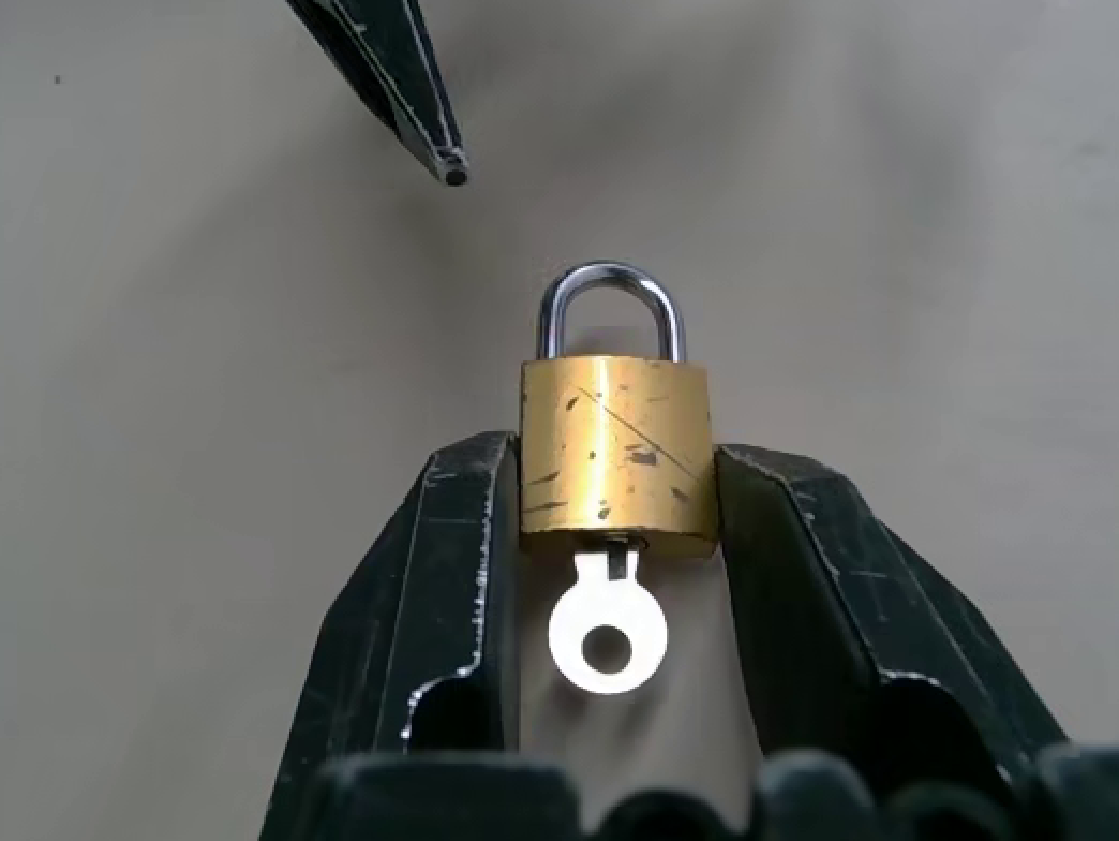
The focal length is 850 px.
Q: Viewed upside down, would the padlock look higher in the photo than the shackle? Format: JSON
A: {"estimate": "yes"}
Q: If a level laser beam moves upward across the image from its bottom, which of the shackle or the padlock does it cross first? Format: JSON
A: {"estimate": "the padlock"}
